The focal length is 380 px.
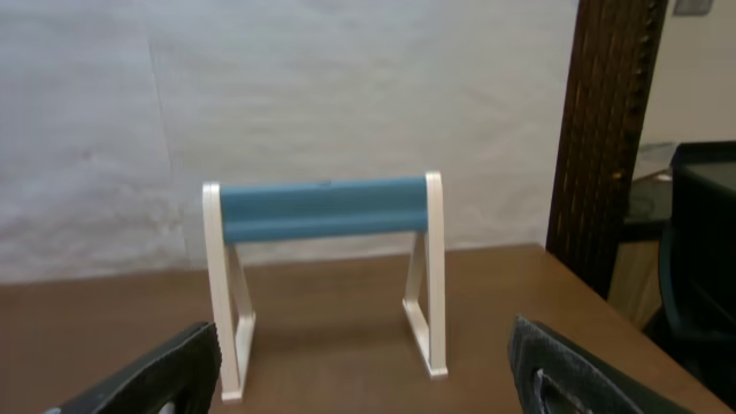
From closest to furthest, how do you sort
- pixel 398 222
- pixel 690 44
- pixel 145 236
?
pixel 398 222, pixel 145 236, pixel 690 44

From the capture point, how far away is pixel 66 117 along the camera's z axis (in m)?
0.668

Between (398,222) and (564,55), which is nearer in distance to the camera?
(398,222)

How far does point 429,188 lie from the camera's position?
0.489m

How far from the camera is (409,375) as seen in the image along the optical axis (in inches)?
21.51

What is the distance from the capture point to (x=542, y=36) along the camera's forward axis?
29.26 inches

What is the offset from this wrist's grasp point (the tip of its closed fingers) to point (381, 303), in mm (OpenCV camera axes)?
(29, 143, 600)

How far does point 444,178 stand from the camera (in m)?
0.821

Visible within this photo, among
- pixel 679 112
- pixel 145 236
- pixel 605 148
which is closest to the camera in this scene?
pixel 145 236

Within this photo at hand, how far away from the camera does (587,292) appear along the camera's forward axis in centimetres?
72.4

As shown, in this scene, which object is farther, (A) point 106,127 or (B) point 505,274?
(B) point 505,274

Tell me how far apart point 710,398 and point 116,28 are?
1.057 meters

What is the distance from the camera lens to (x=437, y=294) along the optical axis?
0.511 meters

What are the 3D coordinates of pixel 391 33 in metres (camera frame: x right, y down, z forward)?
(0.048, -0.327, 0.700)

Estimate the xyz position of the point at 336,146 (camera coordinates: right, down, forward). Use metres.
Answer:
(-0.059, -0.126, 0.759)

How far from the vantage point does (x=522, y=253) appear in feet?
2.822

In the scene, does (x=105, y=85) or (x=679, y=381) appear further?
(x=105, y=85)

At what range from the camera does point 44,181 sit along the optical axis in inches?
27.53

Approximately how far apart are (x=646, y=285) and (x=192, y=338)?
1295mm

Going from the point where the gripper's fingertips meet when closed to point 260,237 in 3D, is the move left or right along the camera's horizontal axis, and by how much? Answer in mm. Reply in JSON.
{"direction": "left", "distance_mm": 133}

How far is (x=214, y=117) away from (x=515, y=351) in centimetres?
71.9

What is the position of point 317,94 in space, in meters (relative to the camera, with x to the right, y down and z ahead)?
(-0.091, -0.218, 0.719)

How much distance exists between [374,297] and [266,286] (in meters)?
0.215

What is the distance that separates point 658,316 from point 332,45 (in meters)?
0.932

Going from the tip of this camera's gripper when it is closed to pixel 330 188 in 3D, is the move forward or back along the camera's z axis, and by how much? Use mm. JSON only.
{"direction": "forward", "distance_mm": 379}

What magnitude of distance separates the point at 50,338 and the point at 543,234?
1.006 metres

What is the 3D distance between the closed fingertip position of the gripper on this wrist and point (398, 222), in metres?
0.399
